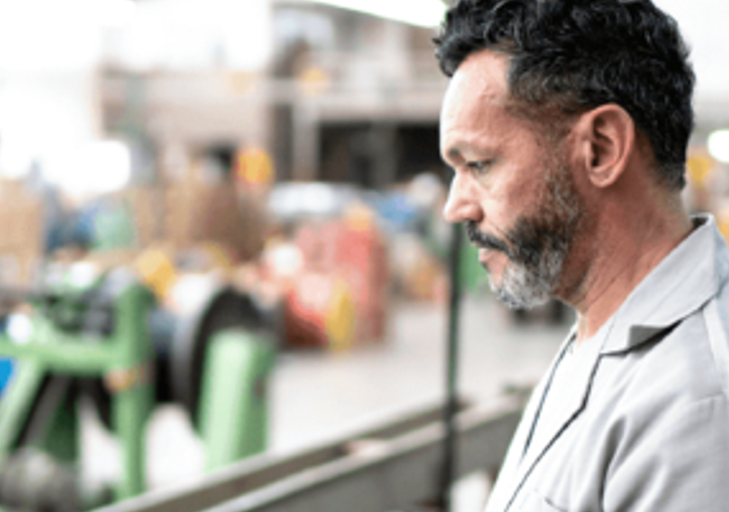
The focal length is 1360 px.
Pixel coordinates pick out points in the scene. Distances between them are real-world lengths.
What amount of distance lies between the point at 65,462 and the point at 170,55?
662 inches

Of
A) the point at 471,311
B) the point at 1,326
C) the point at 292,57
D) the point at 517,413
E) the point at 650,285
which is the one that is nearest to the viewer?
the point at 650,285

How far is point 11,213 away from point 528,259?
1089 cm

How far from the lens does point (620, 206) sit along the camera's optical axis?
1.38 metres

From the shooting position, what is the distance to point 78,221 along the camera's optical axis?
13.8 metres

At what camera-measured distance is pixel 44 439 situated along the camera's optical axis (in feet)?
21.3

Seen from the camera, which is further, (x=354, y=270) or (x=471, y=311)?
(x=471, y=311)

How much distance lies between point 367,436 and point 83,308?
292cm

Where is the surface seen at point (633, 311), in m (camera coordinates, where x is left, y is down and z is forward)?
(-0.27, 0.05, 1.34)

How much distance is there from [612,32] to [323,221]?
15519 mm

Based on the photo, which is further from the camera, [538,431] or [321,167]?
[321,167]

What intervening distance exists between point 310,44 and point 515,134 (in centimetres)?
2126

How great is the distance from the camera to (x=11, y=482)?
609cm

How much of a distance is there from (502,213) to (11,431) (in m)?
5.29

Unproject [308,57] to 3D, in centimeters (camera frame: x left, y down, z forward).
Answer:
(88, -316, 2208)

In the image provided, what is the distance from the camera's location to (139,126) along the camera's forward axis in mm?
22031

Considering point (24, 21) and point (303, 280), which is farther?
point (24, 21)

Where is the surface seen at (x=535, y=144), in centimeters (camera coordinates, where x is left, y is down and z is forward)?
(-17, -11, 136)

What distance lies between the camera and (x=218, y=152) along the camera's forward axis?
2324 centimetres

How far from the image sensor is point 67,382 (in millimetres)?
6517

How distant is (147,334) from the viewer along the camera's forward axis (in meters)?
6.10

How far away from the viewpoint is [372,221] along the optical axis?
48.9ft

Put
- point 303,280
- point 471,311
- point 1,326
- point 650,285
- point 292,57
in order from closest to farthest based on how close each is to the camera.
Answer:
point 650,285
point 1,326
point 303,280
point 471,311
point 292,57
